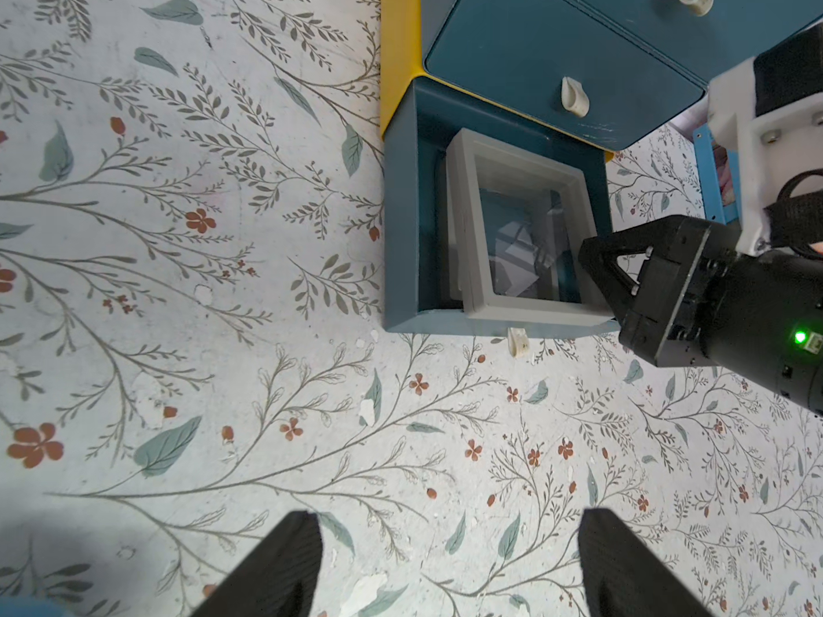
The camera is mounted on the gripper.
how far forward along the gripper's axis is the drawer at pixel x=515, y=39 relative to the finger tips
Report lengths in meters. 0.194 m
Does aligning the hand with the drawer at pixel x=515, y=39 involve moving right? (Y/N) Y
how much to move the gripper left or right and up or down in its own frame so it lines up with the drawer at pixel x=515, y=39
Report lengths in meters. right by 0.032 m, then up by 0.116 m
